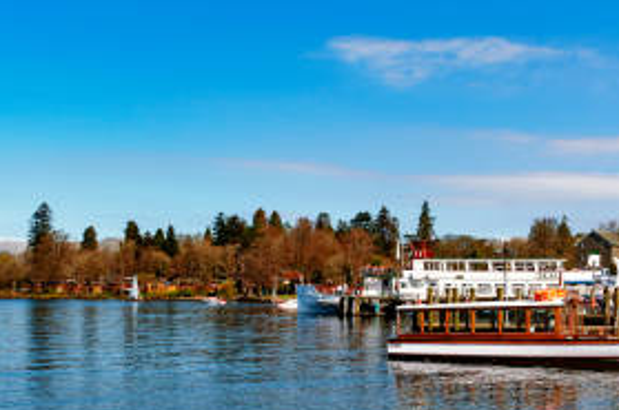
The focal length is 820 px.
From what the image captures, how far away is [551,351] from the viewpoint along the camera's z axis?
4923cm

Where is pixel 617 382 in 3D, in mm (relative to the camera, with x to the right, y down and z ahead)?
(16195, 9319, 41177)

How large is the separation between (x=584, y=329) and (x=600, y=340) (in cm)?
372

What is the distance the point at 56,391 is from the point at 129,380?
4889mm

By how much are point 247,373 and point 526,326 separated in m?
18.6

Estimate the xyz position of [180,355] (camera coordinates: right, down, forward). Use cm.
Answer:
(-917, 1094, 5882)

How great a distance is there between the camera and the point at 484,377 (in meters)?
44.4

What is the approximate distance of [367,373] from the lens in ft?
154

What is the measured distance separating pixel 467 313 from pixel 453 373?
11.5 meters

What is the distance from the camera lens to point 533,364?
49.8m

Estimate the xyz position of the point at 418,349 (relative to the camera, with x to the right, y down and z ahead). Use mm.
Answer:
(7241, 9629, 53291)

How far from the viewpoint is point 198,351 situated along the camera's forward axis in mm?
62165

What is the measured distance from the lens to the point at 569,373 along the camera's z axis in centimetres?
4570

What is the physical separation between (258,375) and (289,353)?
14534 millimetres

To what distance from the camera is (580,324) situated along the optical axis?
177 feet

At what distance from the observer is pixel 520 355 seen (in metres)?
50.2

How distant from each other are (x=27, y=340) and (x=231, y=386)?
41.5 metres

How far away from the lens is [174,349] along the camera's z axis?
2546 inches
